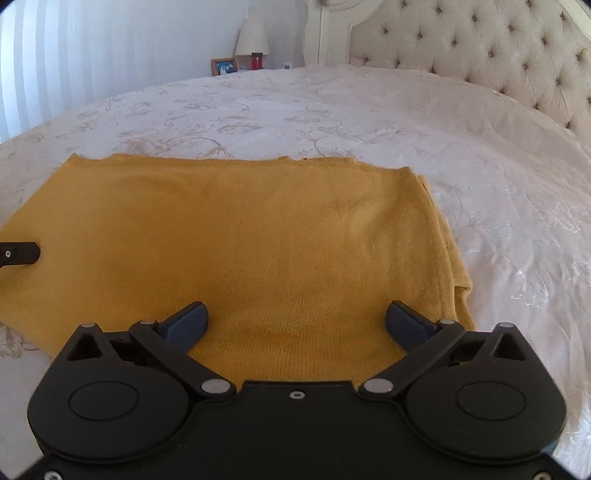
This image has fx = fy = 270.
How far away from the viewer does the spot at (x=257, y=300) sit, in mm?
Depth: 136 mm.

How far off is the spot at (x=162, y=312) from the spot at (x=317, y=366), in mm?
That's roughly 81 mm.

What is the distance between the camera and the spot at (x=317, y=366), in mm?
It's 111 mm away.

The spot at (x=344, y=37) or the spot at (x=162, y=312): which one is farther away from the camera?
The spot at (x=344, y=37) is farther.

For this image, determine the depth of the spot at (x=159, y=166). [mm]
About 258 mm from the camera.

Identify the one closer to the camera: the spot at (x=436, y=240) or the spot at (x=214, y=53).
That would be the spot at (x=436, y=240).

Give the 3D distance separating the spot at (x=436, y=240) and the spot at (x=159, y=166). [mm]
Around 272 mm.

